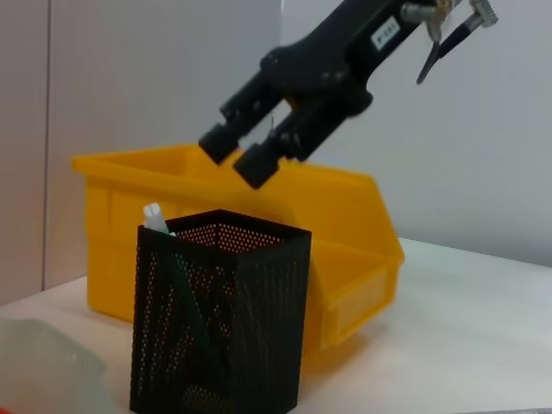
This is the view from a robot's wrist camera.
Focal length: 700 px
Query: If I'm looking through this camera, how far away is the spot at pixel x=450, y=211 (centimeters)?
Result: 84.4
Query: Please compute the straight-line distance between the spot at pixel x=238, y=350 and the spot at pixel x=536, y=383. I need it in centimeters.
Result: 23.7
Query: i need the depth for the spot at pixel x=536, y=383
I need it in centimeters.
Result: 48.8
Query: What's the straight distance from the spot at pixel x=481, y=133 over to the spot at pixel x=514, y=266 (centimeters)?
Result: 15.9
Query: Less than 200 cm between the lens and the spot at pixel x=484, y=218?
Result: yes
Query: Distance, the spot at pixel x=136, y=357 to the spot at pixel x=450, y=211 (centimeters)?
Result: 53.2
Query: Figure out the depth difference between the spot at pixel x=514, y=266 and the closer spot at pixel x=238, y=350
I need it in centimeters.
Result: 39.7
